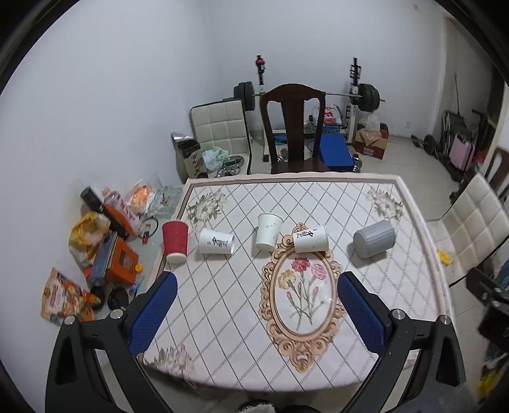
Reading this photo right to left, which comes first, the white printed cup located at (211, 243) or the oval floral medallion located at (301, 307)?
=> the oval floral medallion
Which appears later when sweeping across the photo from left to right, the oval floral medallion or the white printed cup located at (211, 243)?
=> the oval floral medallion
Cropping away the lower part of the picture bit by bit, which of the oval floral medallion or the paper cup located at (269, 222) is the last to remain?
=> the paper cup
